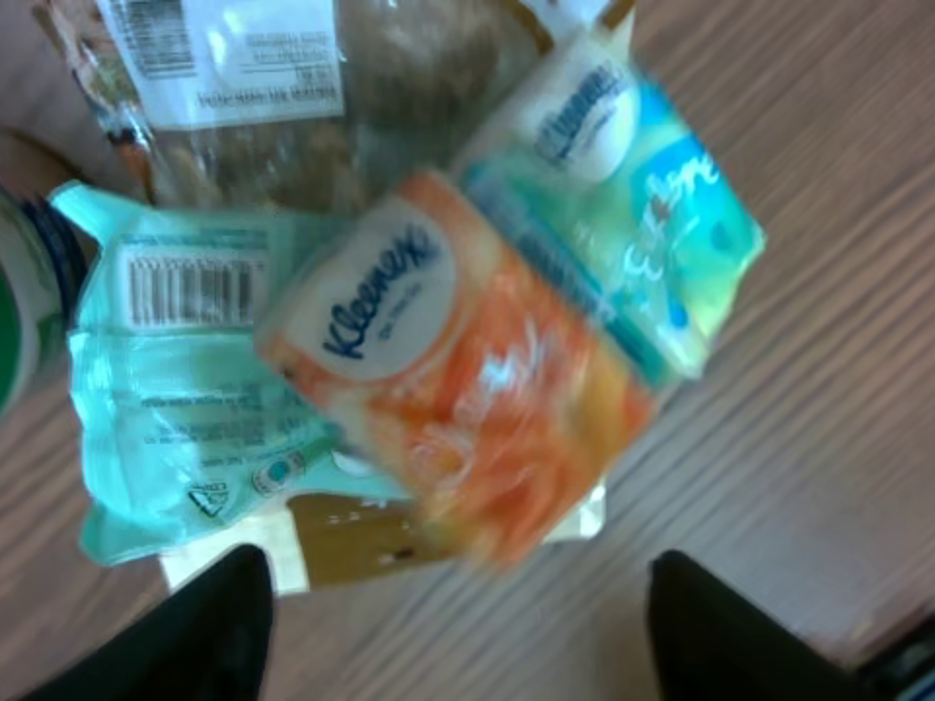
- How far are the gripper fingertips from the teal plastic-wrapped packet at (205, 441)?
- 2.8 in
